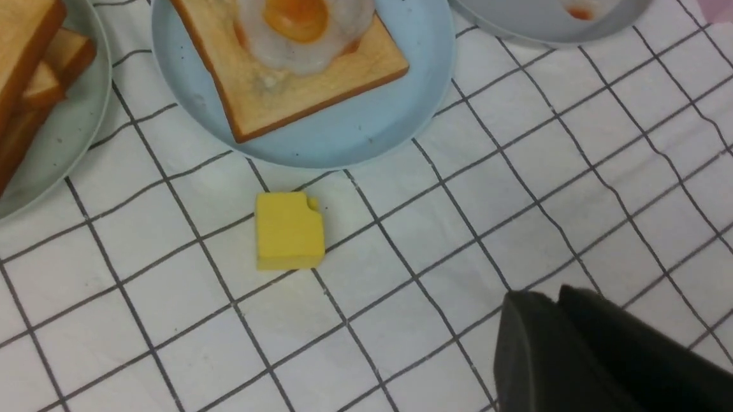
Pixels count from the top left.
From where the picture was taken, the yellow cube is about 30.3 cm away.
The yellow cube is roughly 3.5 cm across.
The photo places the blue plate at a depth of 36.0 cm.
